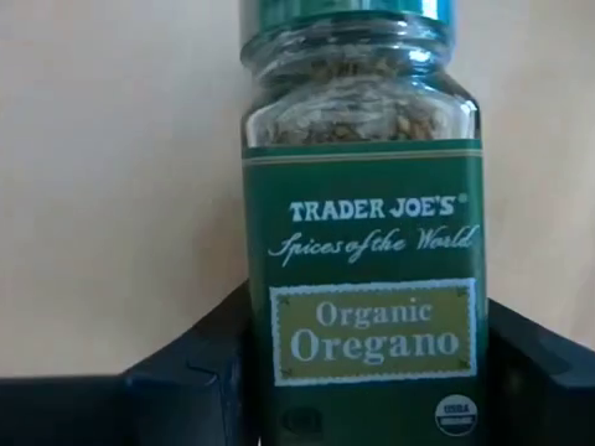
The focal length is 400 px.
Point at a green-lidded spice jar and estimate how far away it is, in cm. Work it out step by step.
Position in the image: (362, 144)
Opposite edges: (247, 226), (482, 218)
Size in pixels = √((482 − 247)² + (226 − 218)²) = 235 px
Physical size ≈ 4.0 cm
Distance = focal length × physical size / size in pixels = 400 × 4.0 / 235 = 6.8 cm
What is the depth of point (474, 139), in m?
0.068
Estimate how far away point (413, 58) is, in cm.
7.1
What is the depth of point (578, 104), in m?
0.113
